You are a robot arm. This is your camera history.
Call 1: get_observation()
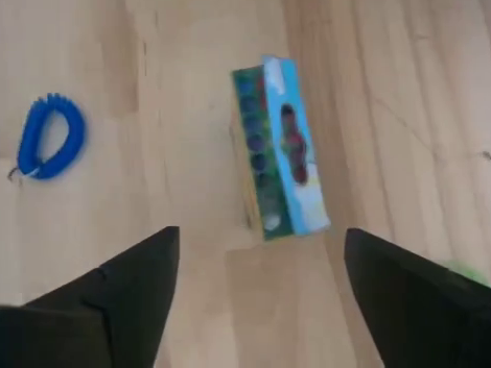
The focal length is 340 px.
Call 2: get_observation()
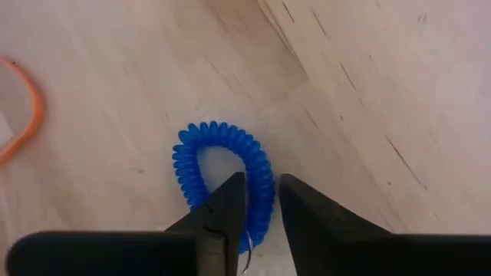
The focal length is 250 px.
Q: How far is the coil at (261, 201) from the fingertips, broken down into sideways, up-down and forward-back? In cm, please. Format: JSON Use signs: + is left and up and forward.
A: {"left_cm": 0.3, "up_cm": -0.3, "forward_cm": -1.0}
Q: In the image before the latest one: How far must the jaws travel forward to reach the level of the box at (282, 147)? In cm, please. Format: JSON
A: {"value_cm": 3.0}
